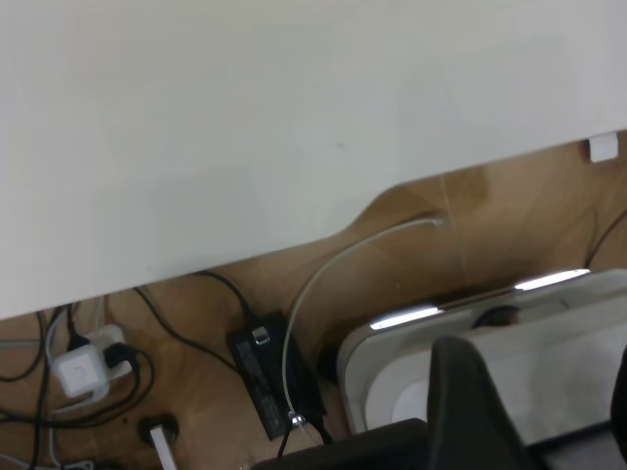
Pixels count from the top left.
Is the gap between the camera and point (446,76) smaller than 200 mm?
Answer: no
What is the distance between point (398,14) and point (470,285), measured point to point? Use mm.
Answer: 995
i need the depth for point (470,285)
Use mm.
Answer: 1339
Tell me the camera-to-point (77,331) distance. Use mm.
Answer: 1205
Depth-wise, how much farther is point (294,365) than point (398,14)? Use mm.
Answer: 776
